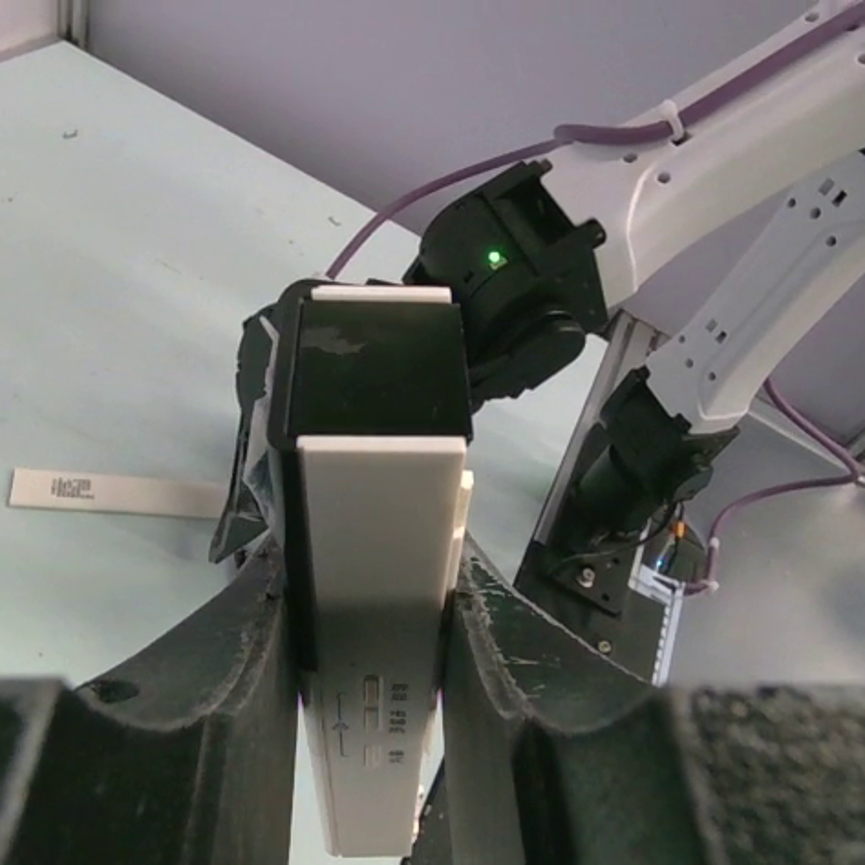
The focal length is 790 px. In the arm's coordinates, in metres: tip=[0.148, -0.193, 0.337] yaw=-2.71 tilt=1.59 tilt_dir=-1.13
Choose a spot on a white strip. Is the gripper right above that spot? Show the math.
White strip: at (48, 489)
Spot straight below the gripper: below the picture
Gap right in the picture ≈ -0.122 m
Gap up in the picture ≈ 0.234 m
Picture right, in the arm's axes = (cos(yaw), sin(yaw)) = (cos(-2.71), sin(-2.71)) = (-0.908, -0.418)
Picture up, in the arm's axes = (-sin(yaw), cos(yaw)) = (0.418, -0.908)
Move = gap right × picture right + gap up × picture up = -0.122 × (-0.908, -0.418) + 0.234 × (0.418, -0.908) = (0.209, -0.161) m
Target = tip + move = (0.148, -0.193) + (0.209, -0.161) = (0.357, -0.354) m
Distance to move = √(0.209² + (-0.161)²) = 0.264 m
Lined up (within 0.02 m)? 0.264 ≥ 0.02, so no
